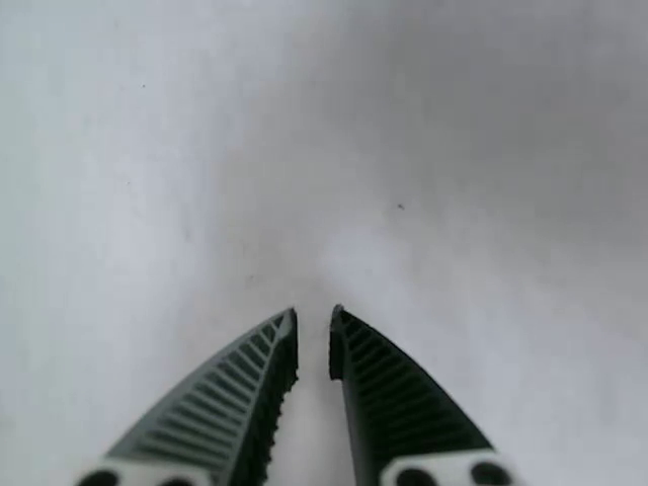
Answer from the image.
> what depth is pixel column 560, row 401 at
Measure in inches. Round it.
I'd say 4 in.
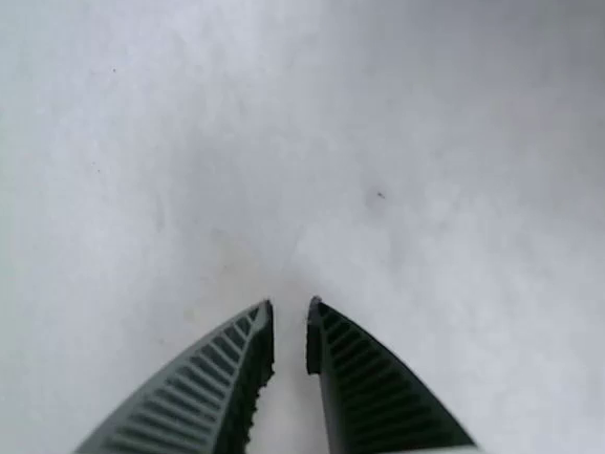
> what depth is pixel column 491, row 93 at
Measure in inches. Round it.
I'd say 5 in.
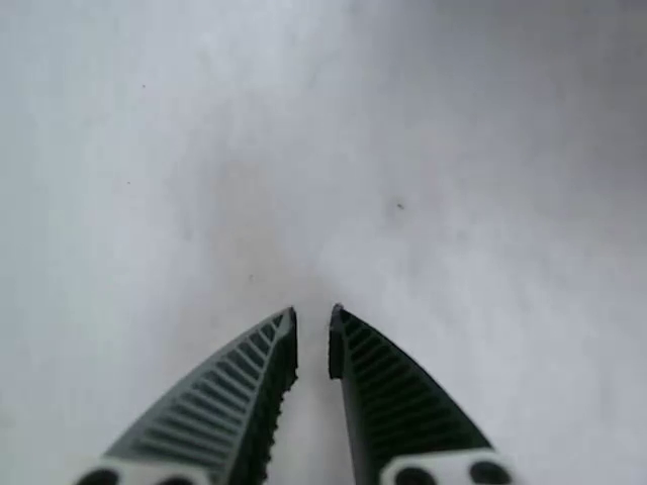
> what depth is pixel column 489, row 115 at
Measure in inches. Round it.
I'd say 5 in.
